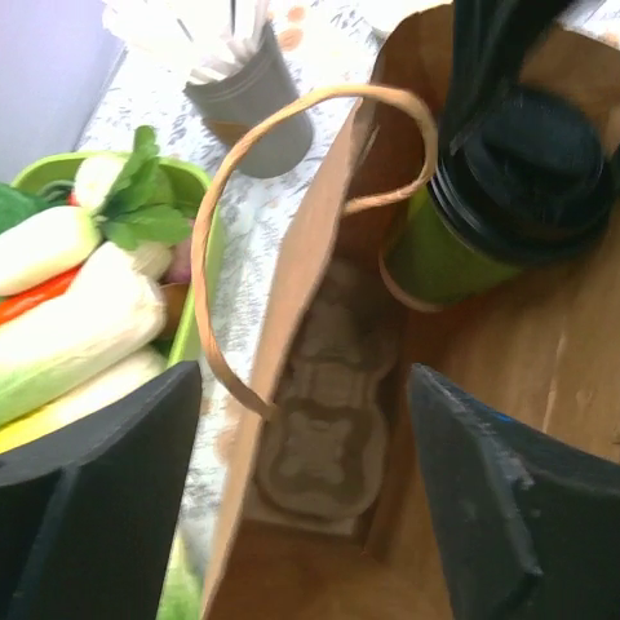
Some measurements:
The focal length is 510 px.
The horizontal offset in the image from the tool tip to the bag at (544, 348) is 11.5cm right.
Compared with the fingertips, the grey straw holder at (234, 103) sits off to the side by 7.0cm left.
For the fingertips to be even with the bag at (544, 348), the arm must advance 6.3cm.
